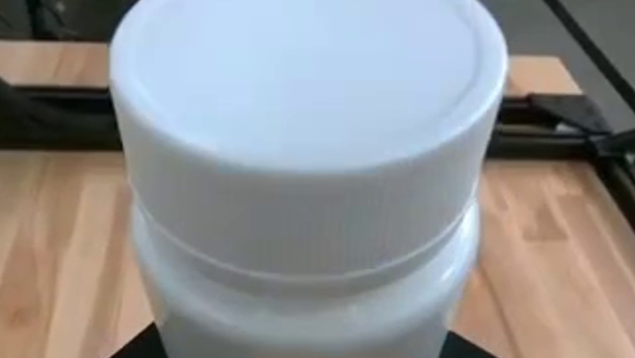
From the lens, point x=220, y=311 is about 2.4 in away.
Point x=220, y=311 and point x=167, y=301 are 0.3 in apart.
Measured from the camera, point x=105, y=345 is 15.8 in away.
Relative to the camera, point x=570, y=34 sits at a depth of 110.6 in.
